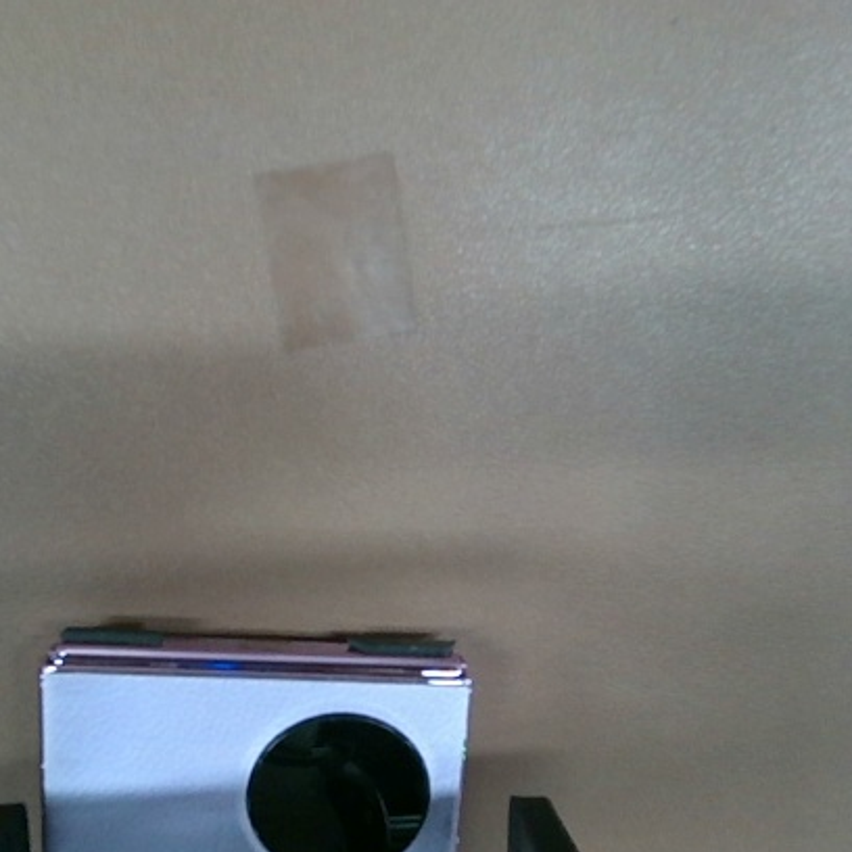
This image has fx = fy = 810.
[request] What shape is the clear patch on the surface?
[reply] It is roughly rectangular.
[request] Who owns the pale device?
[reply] I can't tell from the photo who owns it.
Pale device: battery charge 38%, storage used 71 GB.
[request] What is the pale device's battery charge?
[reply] 38%
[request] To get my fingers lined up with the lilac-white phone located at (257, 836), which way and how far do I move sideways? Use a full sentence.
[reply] I need to move sideways to line up with the lilac-white phone located at (257, 836), and the move is 0.1cm to the left.
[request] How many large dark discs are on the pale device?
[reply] There is one large dark disc.
